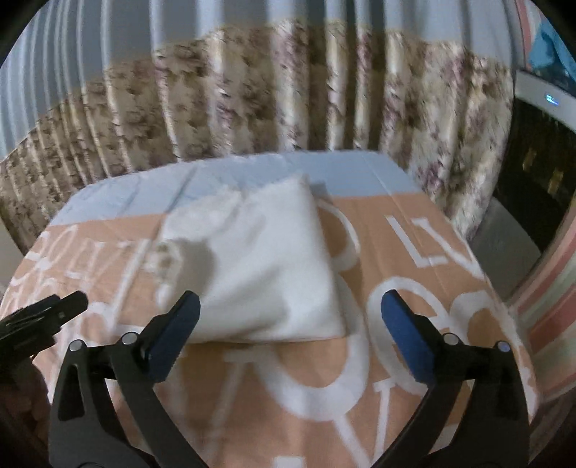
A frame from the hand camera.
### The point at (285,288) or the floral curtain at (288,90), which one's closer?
the point at (285,288)

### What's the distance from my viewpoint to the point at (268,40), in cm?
51.2 cm

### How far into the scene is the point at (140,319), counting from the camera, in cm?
20.9 cm

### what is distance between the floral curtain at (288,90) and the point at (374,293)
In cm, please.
59.3 cm

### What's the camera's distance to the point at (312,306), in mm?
194 mm

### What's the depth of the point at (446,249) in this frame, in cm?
27.2 cm

